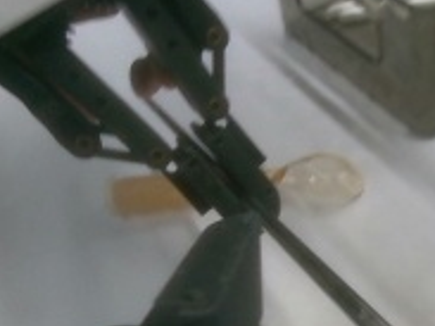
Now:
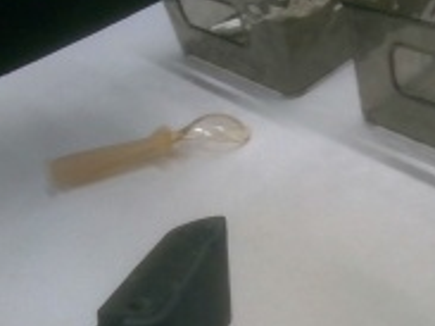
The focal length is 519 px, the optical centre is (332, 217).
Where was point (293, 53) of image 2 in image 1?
out of view
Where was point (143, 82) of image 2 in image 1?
[233, 69]
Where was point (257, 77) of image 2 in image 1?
[379, 98]
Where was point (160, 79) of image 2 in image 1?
[254, 69]
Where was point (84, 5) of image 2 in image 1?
out of view
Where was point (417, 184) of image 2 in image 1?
out of view
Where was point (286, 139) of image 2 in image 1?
[410, 205]
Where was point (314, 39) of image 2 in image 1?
out of view
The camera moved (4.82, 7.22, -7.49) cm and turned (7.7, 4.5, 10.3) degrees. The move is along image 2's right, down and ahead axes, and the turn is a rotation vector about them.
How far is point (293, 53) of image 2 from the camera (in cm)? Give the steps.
Same point in image 1: out of view, so can't triangulate
Estimated depth ≈ 33.9 cm
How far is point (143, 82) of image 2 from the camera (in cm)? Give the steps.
Same point in image 1: (233, 69)
Lens distortion: small
With the camera's turn undone = (233, 69) rotated by (-7.7, -4.5, -10.3) degrees = (175, 163)
Shift in y = 163 - 82 = 81 px
Pixels from centre = 163 - 217 = -54 px
Depth = (focal length * move down - pixels from centre * move ahead) / shift = (519 * 7.22 - (-54) * (-7.49)) / 81 = (3747.18 - 404.46) / 81 = 3342.72 / 81 = 41.3 cm
